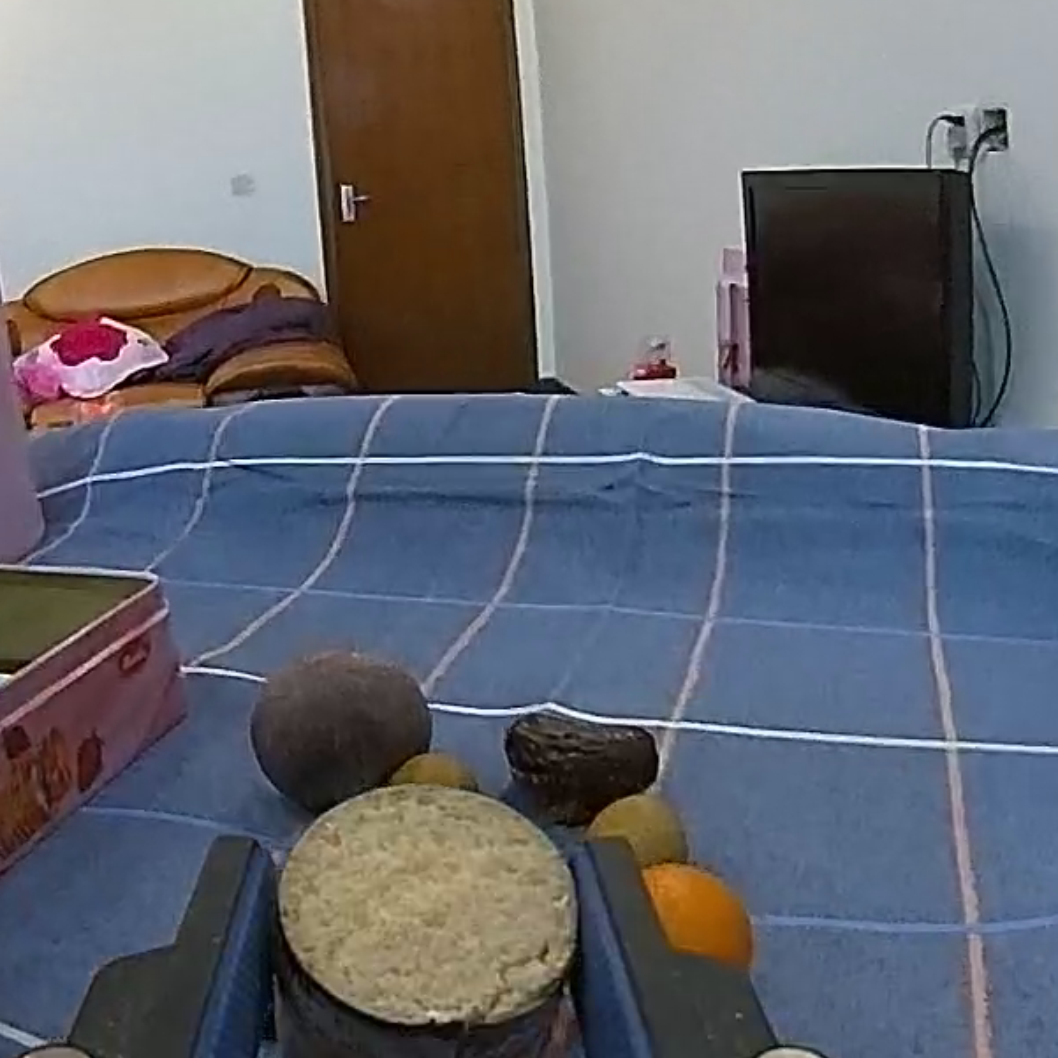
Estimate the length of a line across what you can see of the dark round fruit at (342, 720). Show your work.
True size ~ 4.7 cm
Edge pixels: (260, 761), (416, 684)
Apparent size = sqrt((416 - 260)**2 + (761 - 684)**2) = 174 px
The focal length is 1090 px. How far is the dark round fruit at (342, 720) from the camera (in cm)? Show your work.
Distance from the camera = focal length * true size / apparent size = 1090 * 4.7 / 174 = 29.4 cm
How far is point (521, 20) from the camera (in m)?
4.09
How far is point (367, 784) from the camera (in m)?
0.29
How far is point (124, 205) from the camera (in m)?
4.09
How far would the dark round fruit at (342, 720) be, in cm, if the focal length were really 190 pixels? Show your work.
Distance from the camera = focal length * true size / apparent size = 190 * 4.7 / 174 = 5.1 cm
